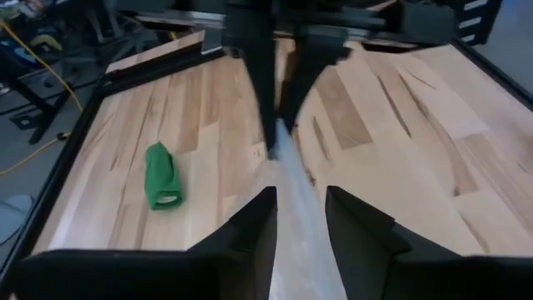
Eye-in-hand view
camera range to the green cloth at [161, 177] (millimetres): 386
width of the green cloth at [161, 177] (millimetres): 45
